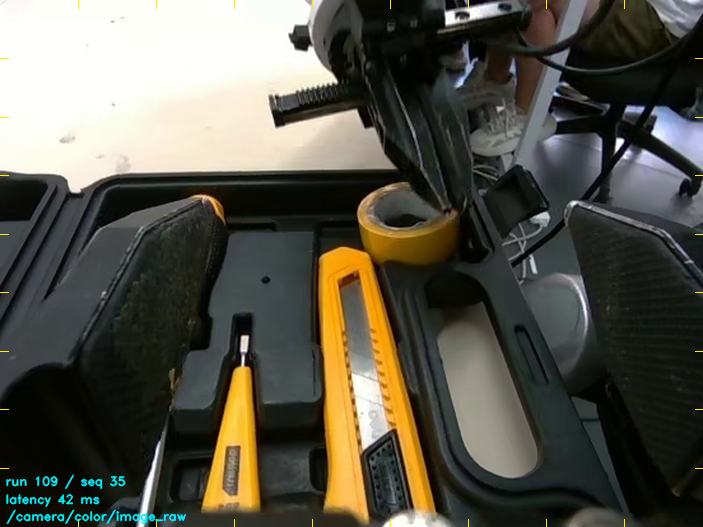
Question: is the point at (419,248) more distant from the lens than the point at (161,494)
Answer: Yes.

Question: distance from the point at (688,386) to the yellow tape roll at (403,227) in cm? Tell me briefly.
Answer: ~16.5 cm

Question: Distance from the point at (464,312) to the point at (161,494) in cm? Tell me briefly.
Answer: About 13.3 cm, straight-line.

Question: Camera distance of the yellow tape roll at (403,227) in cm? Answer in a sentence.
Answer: It's 22.5 cm away.

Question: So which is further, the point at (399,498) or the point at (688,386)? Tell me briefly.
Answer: Looks like the point at (399,498).

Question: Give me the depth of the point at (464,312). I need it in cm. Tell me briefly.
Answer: Estimated at 21.6 cm.

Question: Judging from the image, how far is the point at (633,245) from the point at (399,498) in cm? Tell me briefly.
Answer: ~10.7 cm

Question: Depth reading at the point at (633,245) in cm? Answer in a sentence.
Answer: It's 7.7 cm away.

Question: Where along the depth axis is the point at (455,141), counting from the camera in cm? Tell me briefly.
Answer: Depth: 20.4 cm.

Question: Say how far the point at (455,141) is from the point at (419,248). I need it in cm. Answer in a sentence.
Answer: It comes to 4.7 cm.

